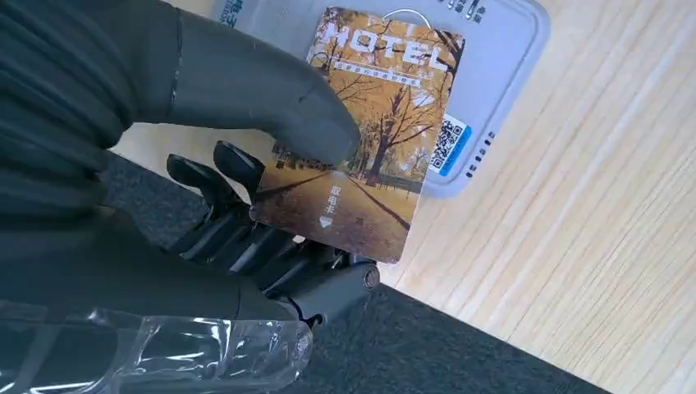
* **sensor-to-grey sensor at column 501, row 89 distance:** 16.1 cm
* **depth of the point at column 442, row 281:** 18.3 cm
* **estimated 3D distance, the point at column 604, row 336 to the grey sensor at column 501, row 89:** 14.2 cm
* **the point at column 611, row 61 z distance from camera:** 15.7 cm
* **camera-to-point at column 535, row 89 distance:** 16.1 cm
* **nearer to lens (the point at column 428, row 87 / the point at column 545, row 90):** the point at column 428, row 87
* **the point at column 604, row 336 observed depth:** 18.6 cm
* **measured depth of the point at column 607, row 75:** 15.8 cm
